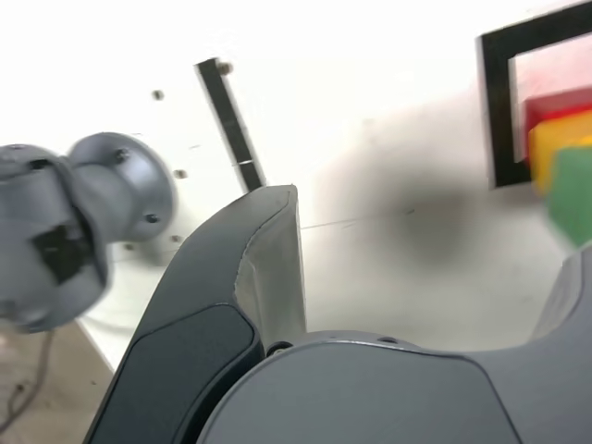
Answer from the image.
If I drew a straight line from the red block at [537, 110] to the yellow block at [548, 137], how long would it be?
approx 1.7 inches
